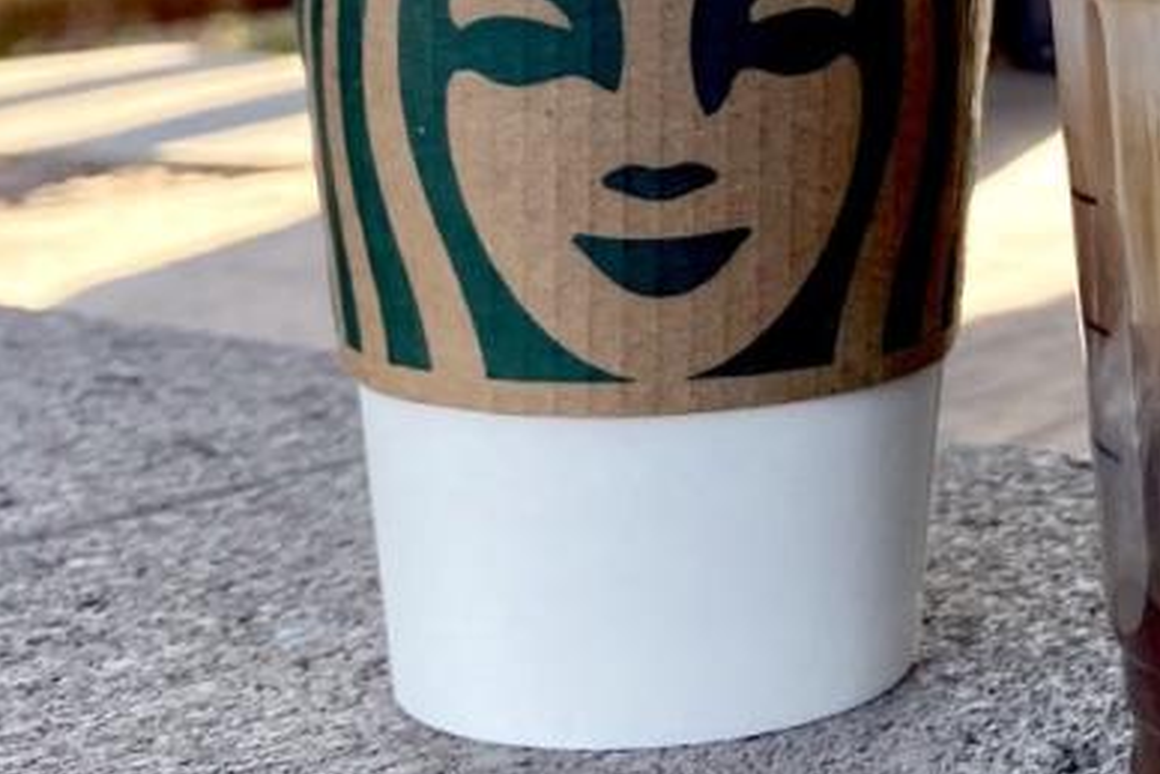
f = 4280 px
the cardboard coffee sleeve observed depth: 52 cm.
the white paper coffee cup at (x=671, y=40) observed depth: 52 cm.
